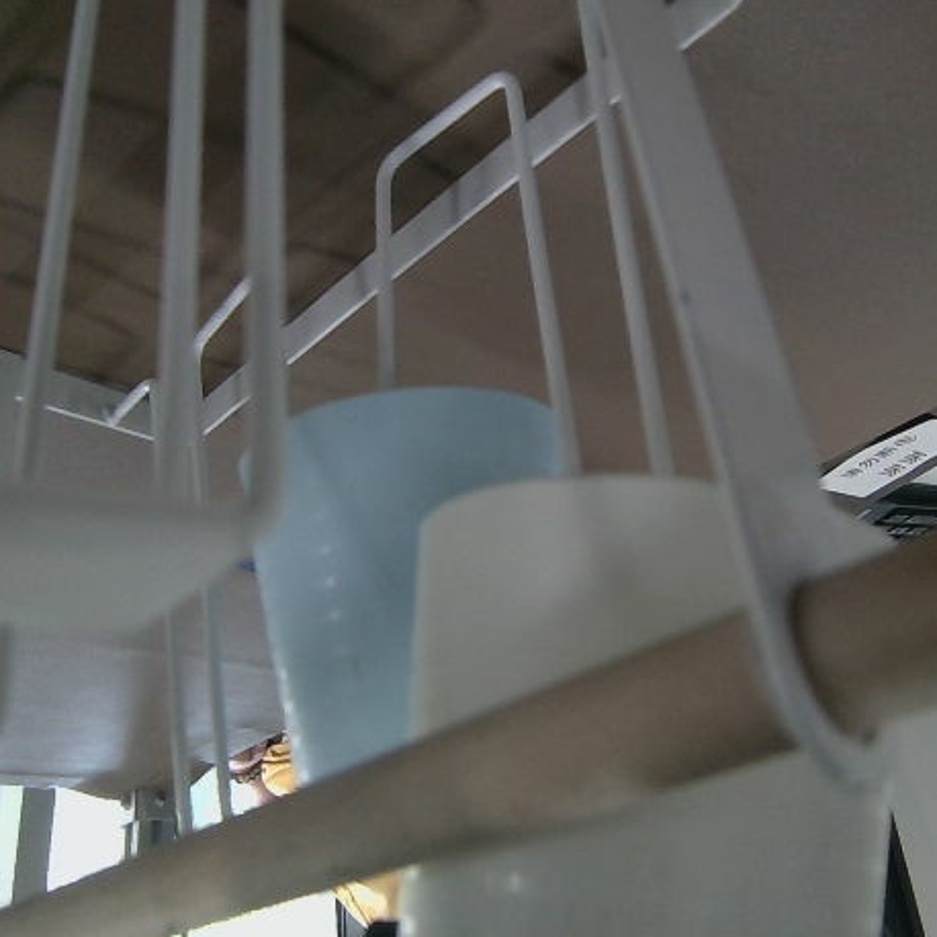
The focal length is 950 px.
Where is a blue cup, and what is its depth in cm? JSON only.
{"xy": [377, 461], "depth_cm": 17.8}
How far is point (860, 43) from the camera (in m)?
0.24
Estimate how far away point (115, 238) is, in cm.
25.2
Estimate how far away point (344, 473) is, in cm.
17.9
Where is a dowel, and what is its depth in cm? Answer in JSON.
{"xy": [903, 635], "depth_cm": 7.4}
